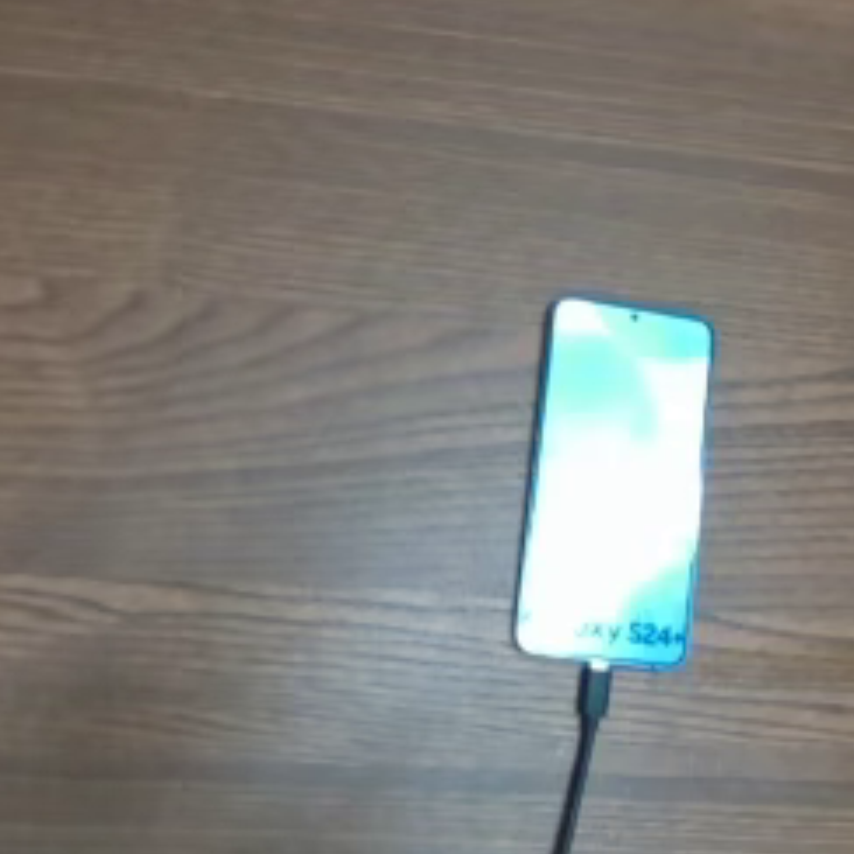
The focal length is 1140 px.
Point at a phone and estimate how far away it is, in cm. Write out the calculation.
Location: (614, 509)
Edge pixels: (598, 659), (638, 308)
Size in pixels = √((638 - 598)² + (659 - 308)²) = 353 px
Real size ≈ 15.6 cm
Distance from the camera = focal length × real size / size in pixels = 1140 × 15.6 / 353 = 50.4 cm
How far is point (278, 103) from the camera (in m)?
0.491
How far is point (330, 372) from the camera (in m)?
0.482
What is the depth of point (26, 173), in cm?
46.7
